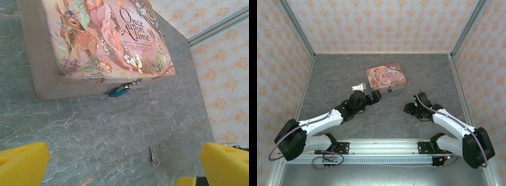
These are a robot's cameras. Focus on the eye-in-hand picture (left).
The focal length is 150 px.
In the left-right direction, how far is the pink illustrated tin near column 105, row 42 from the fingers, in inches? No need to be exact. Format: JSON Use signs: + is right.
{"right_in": -1}

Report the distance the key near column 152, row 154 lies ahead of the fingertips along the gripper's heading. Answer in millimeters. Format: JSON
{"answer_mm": 163}

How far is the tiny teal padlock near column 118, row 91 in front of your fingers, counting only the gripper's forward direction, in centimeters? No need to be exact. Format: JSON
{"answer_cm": 16}

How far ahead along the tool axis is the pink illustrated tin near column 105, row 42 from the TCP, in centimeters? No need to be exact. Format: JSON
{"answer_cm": 13}

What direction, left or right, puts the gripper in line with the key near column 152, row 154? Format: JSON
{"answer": "right"}

